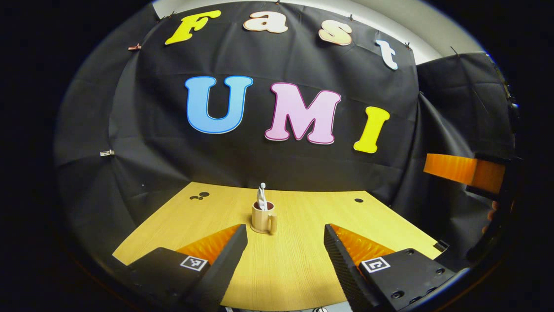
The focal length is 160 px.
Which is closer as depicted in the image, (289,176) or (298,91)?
(298,91)

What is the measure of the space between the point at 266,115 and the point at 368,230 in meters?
0.739

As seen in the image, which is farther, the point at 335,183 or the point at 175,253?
the point at 335,183

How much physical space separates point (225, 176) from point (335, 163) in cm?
61.6

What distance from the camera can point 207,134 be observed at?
0.720m

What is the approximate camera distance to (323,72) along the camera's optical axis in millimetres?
686

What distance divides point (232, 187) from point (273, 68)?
750mm

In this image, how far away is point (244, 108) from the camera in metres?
0.697

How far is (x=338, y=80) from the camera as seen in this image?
0.703 m

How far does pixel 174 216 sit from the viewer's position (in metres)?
0.480

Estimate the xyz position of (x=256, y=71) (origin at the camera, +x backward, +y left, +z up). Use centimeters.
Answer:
(-65.4, 10.3, 46.0)

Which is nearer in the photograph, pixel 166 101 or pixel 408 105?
pixel 166 101

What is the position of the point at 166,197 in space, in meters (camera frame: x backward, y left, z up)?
(-0.717, 0.638, -0.266)

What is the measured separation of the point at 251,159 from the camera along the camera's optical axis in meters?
0.793

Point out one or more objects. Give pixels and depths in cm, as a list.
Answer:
- loaded cup (262,218): 48.7 cm

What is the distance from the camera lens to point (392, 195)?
0.930 meters

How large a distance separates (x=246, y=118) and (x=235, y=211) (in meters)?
0.476

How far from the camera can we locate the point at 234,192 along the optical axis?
0.799 meters
